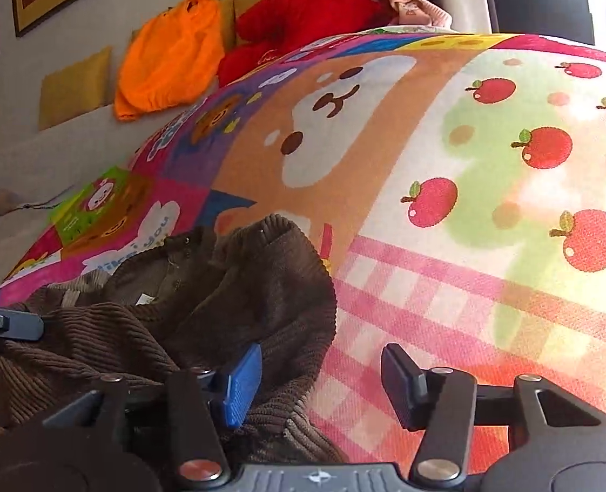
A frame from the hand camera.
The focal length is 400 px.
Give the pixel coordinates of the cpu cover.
Cpu cover not visible
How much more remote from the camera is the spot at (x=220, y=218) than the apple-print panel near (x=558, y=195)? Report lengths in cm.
Roughly 17.6 cm
